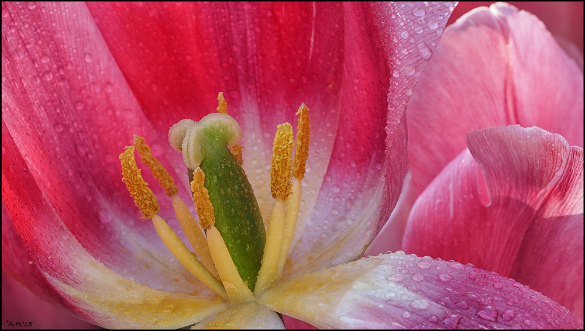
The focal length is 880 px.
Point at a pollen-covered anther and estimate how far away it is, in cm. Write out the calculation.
Pixel: (282, 162)
Opposite edges: (279, 200), (285, 123)
Span in pixels = √((285 - 279)² + (200 - 123)²) = 77 px
True span ≈ 1.2 cm
Depth = focal length · true span / span in pixels = 880 · 1.2 / 77 = 13.7 cm
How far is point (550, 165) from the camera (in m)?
0.129
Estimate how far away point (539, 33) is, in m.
0.165
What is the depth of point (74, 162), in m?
0.154
